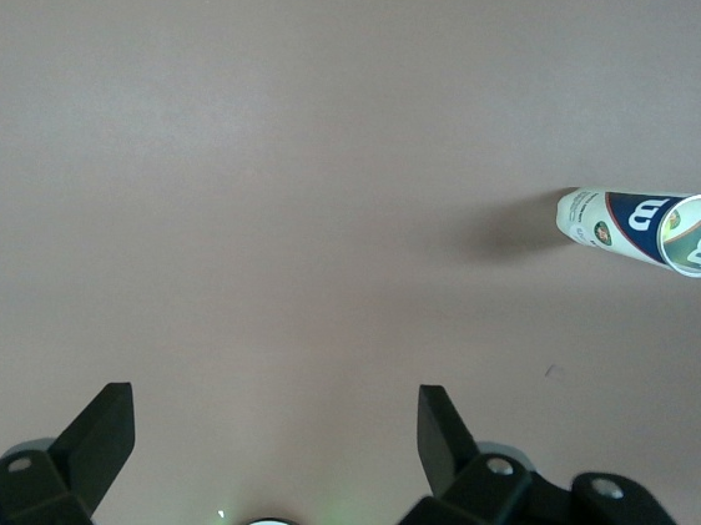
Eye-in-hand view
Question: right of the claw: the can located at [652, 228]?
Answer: yes

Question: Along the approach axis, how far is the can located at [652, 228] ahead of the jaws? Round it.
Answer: Roughly 29 cm.

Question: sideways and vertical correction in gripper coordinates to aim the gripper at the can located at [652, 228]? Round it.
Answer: Right 33 cm, then up 4 cm.

